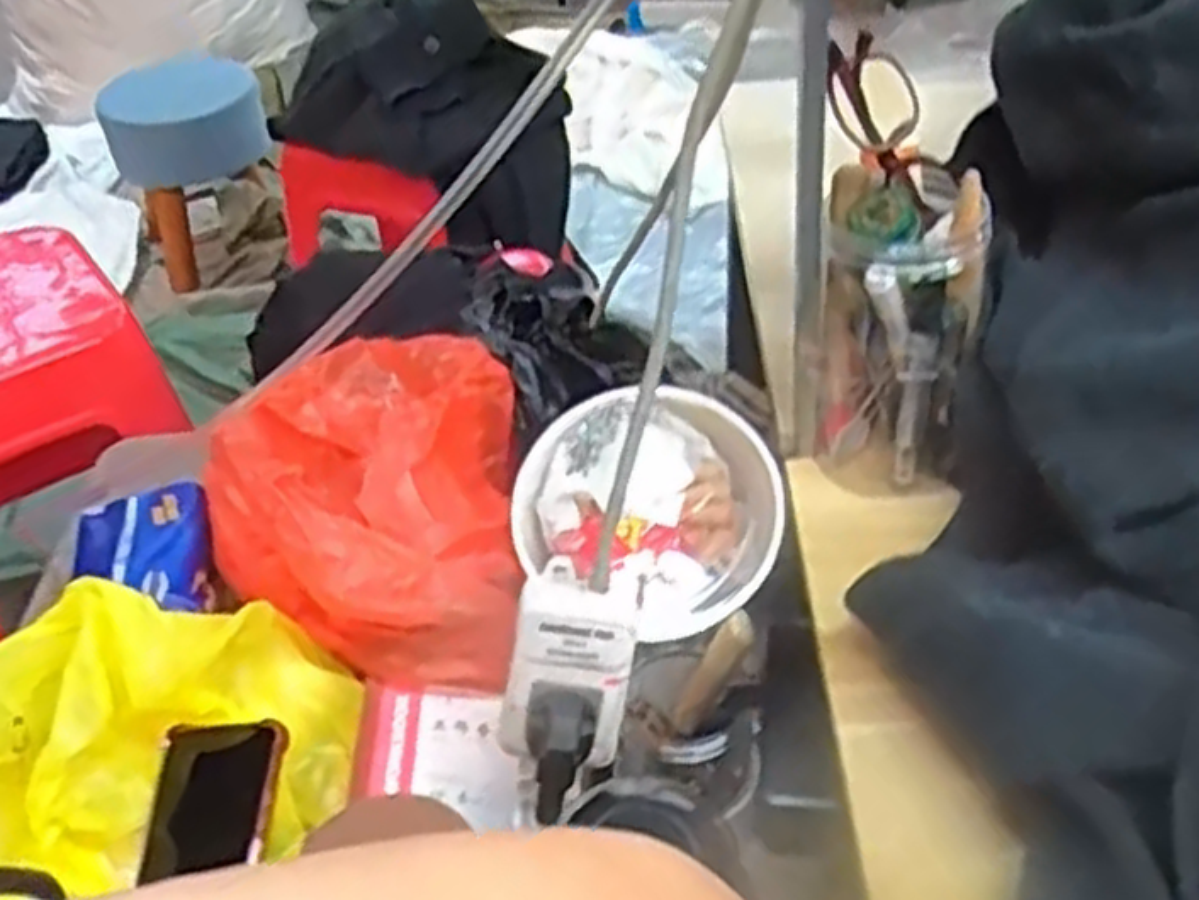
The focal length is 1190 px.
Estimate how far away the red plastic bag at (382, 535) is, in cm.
77.5
